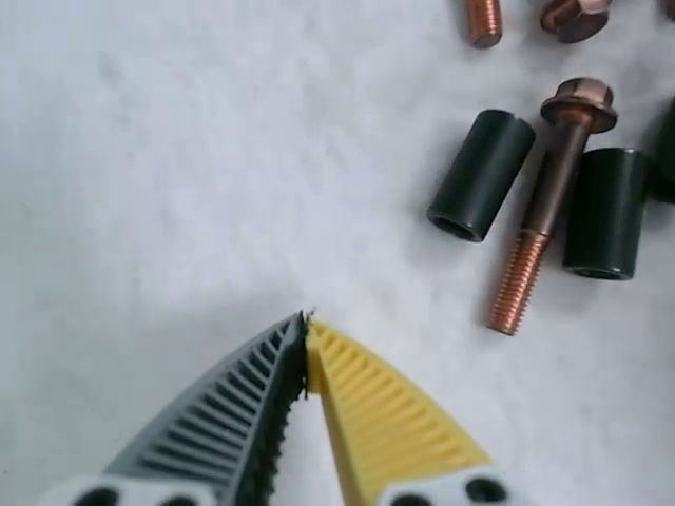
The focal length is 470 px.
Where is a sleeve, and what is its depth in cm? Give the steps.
Position in the image: (482, 173)
Endpoints: (451, 233), (513, 114)
Size in the image = √((513 - 451)² + (233 - 114)²) = 134 px
True size ≈ 3.7 cm
Depth = focal length × true size / size in the image = 470 × 3.7 / 134 = 13.0 cm
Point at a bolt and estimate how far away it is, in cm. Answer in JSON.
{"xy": [548, 201], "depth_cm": 13.5}
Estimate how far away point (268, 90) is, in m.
0.15
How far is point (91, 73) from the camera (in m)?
0.16
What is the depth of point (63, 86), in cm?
15.8
